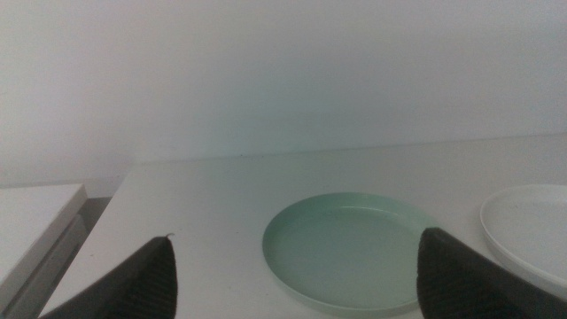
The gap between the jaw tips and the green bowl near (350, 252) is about 0.306 m.
